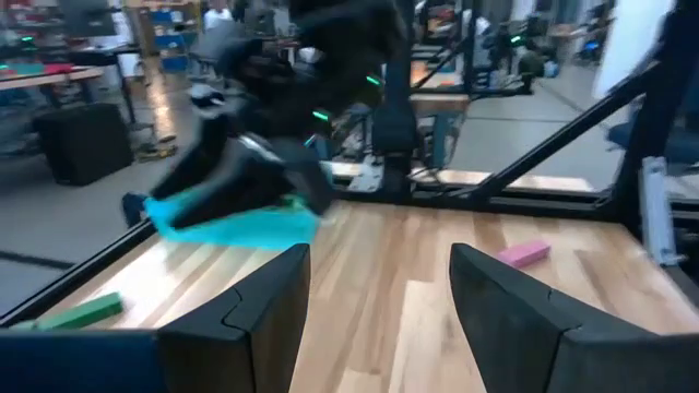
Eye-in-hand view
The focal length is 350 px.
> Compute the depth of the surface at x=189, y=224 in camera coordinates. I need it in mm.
239
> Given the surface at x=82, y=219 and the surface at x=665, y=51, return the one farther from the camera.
surface at x=82, y=219
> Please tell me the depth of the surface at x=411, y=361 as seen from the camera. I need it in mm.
340
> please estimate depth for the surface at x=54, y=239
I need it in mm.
2240
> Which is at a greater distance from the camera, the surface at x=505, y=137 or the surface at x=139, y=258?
surface at x=505, y=137
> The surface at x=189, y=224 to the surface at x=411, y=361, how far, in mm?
240
